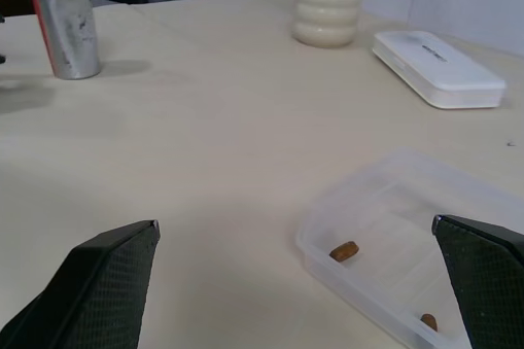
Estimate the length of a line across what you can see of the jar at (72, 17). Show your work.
Real size ≈ 5.4 cm
Edges: (40, 27), (93, 12)
Size in pixels = sqrt((93 - 40)^2 + (27 - 12)^2) = 55 px
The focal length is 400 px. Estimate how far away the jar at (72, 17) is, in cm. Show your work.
Depth = focal length * real size / size in pixels = 400 * 5.4 / 55 = 39.3 cm
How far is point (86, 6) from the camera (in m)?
0.41
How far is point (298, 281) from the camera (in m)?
0.23
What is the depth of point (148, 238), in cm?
9.6
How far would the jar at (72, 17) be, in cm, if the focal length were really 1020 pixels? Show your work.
Depth = focal length * real size / size in pixels = 1020 * 5.4 / 55 = 100.1 cm
